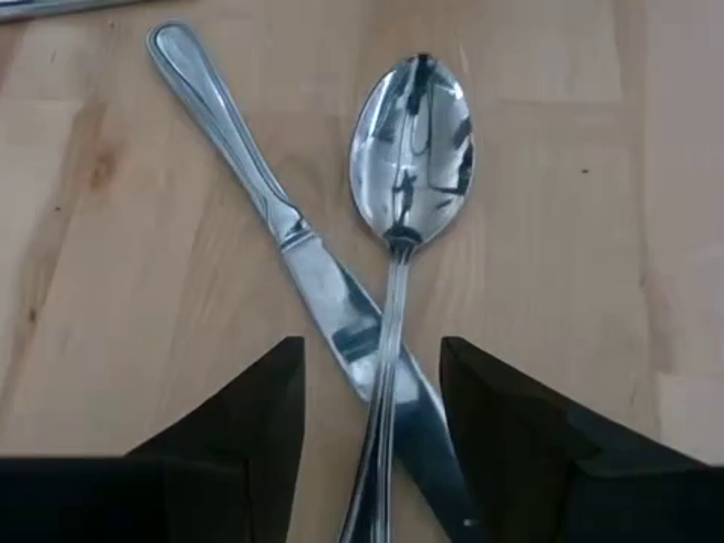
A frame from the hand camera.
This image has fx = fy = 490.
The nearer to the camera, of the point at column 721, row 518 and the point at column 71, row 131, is the point at column 721, row 518.
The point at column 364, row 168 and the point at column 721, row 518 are 13 cm apart.
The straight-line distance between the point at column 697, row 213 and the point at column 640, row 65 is 6 cm.
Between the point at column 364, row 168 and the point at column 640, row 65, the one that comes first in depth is the point at column 364, row 168.
